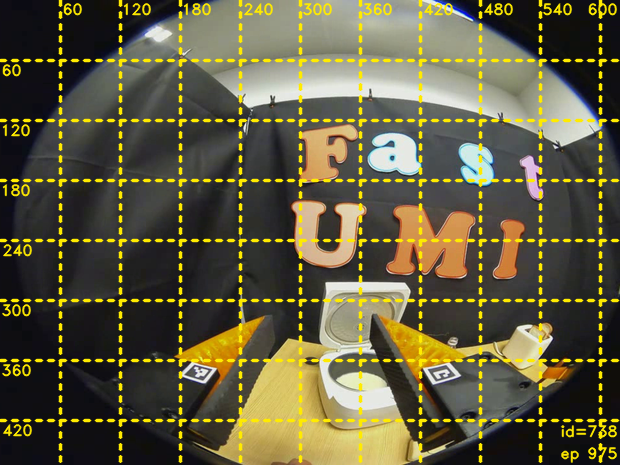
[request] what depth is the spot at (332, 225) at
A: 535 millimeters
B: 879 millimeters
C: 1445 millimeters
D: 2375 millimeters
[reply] B
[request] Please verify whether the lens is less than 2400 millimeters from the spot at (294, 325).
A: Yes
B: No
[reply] A
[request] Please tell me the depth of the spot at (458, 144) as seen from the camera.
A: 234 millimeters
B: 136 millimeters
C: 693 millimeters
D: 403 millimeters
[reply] C
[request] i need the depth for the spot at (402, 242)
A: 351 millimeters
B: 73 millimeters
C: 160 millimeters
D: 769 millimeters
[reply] D
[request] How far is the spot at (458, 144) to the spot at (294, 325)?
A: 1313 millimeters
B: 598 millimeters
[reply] A
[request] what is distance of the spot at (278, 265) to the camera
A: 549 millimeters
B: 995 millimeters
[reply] B
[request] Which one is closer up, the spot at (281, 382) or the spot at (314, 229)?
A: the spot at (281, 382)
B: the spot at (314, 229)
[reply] A
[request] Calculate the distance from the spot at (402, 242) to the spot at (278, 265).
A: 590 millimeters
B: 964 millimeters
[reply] A
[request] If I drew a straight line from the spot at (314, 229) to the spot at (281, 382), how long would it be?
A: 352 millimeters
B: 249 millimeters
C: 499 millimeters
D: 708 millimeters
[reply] D
